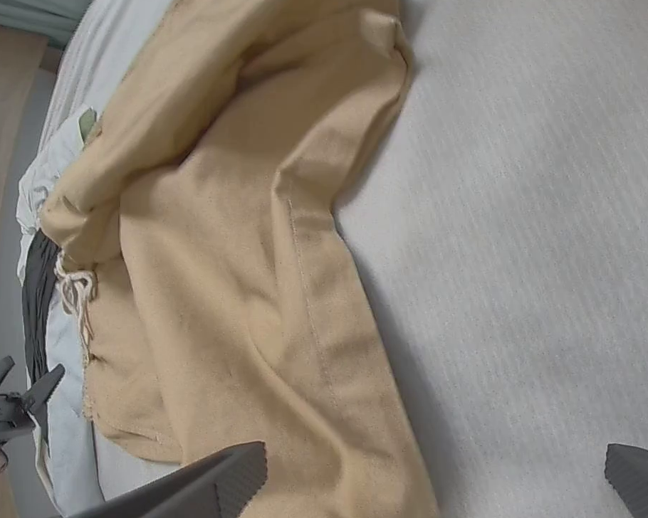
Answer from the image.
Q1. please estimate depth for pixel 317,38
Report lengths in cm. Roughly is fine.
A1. 14 cm

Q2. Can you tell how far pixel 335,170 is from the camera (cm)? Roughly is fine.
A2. 15 cm

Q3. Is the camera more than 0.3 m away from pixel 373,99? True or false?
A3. False

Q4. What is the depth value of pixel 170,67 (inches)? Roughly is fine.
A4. 9 in

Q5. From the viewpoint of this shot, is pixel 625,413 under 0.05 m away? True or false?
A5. False

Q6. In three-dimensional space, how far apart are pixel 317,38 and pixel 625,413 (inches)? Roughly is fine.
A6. 7 in

